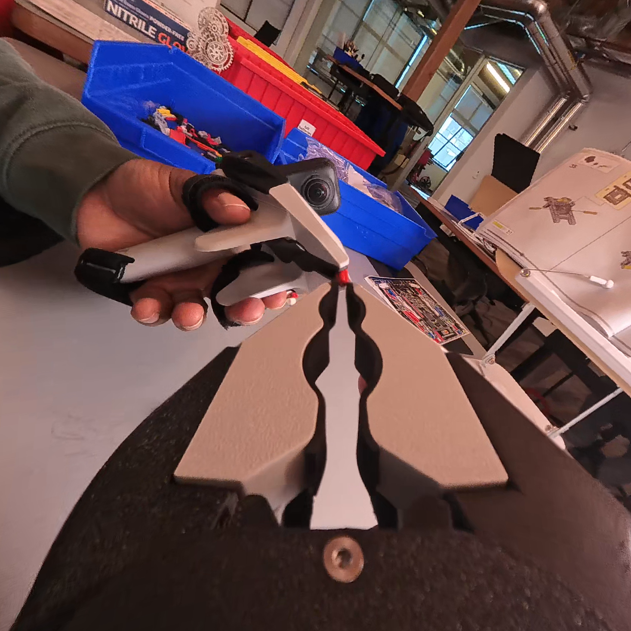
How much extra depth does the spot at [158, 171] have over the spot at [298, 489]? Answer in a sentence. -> From the camera, the spot at [158, 171] is more distant than the spot at [298, 489] by 0.14 metres.
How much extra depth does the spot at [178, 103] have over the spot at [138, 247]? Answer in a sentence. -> From the camera, the spot at [178, 103] is more distant than the spot at [138, 247] by 0.44 metres.
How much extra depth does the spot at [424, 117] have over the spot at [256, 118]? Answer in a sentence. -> From the camera, the spot at [424, 117] is more distant than the spot at [256, 118] by 2.52 metres.
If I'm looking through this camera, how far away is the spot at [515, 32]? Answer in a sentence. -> The distance from the camera to the spot at [515, 32] comes out to 4.50 metres.
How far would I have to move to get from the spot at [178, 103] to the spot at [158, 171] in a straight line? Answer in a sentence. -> Measured in 3D, the distance from the spot at [178, 103] to the spot at [158, 171] is 0.55 metres.
